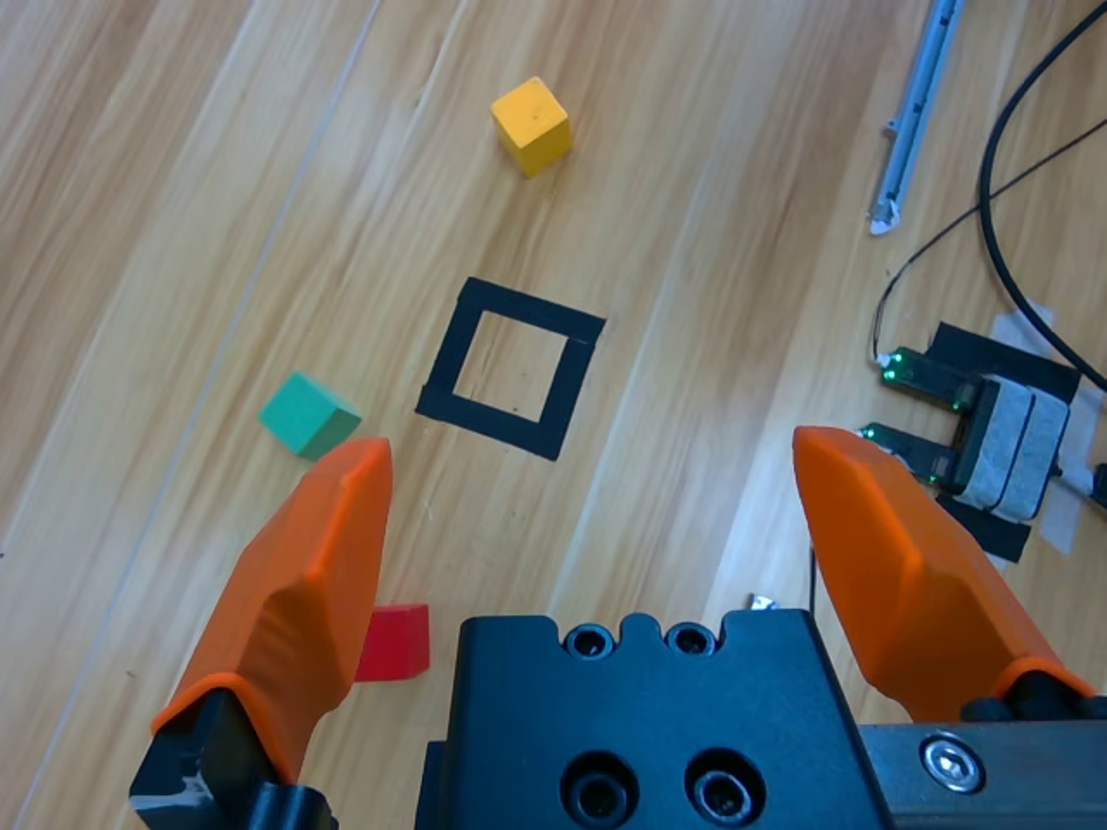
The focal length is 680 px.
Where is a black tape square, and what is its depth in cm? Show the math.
Pixel: (509, 367)
Endpoints: (485, 436), (532, 298)
Apparent size = √((532 − 485)² + (436 − 298)²) = 146 px
Physical size ≈ 10.0 cm
Depth = focal length × physical size ÷ apparent size = 680 × 10.0 ÷ 146 = 46.6 cm
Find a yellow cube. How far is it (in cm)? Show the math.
Pixel: (531, 125)
Endpoints: (511, 92), (555, 162)
Apparent size = √((555 − 511)² + (162 − 92)²) = 83 px
Physical size ≈ 5.4 cm
Depth = focal length × physical size ÷ apparent size = 680 × 5.4 ÷ 83 = 44.2 cm
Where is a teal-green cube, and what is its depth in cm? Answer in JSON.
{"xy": [308, 415], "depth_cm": 43.0}
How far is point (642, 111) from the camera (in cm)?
48.4
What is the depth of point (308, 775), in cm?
42.9
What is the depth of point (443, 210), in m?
0.488
